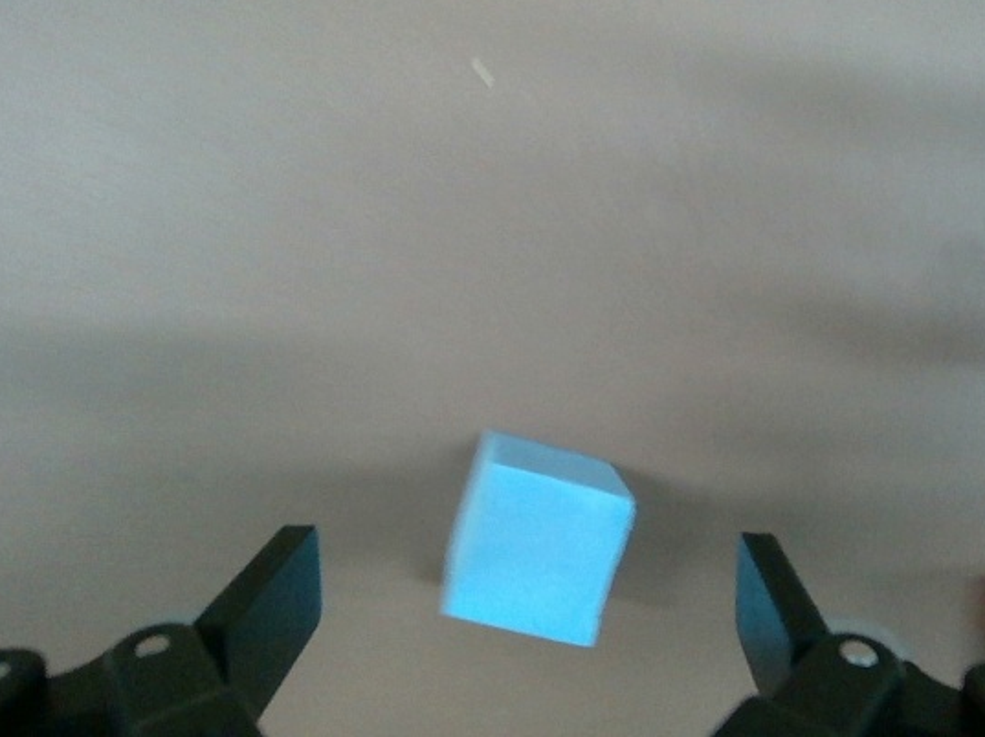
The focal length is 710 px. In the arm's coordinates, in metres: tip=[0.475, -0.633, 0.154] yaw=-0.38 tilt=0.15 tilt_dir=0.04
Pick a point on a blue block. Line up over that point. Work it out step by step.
Blue block: pixel (545, 516)
Where the gripper would land: (510, 470)
Gap right in the picture ≈ 0.012 m
Gap up in the picture ≈ -0.017 m
Picture right, in the arm's axes = (cos(yaw), sin(yaw)) = (cos(-0.38), sin(-0.38)) = (0.929, -0.371)
Picture up, in the arm's axes = (-sin(yaw), cos(yaw)) = (0.371, 0.929)
Move = gap right × picture right + gap up × picture up = 0.012 × (0.929, -0.371) + (-0.017) × (0.371, 0.929) = (0.005, -0.020) m
New position = tip + move = (0.475, -0.633) + (0.005, -0.020) = (0.480, -0.653) m
Distance to move = √(0.005² + (-0.020)²) = 0.021 m
Lined up to begin with (within 0.02 m)? 0.021 ≥ 0.02, so no
